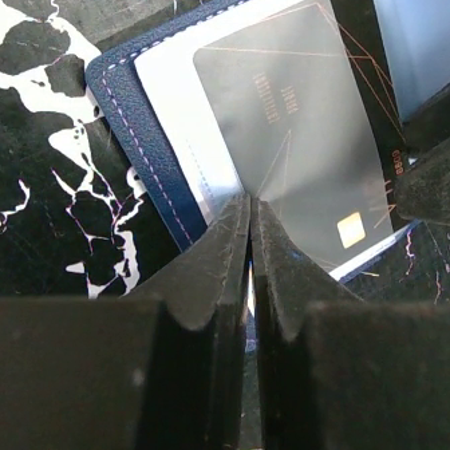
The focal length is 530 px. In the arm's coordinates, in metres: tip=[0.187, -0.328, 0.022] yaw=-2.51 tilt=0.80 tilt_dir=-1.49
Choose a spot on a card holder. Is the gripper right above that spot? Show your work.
Card holder: pixel (439, 16)
Going straight down, the gripper lands at: (236, 203)
Error right in the picture: about 0.061 m
Error up in the picture: about 0.055 m
Picture right, in the arm's axes = (cos(yaw), sin(yaw)) = (cos(-2.51), sin(-2.51)) = (-0.807, -0.590)
Picture up, in the arm's axes = (-sin(yaw), cos(yaw)) = (0.590, -0.807)
Move = error right * picture right + error up * picture up = 0.061 * (-0.807, -0.590) + 0.055 * (0.590, -0.807) = (-0.017, -0.080) m
Goal = tip + move = (0.187, -0.328) + (-0.017, -0.080) = (0.170, -0.408) m
Distance to move = sqrt((-0.017)^2 + (-0.080)^2) = 0.082 m
Lined up (within 0.02 m)? 0.082 >= 0.02, so no
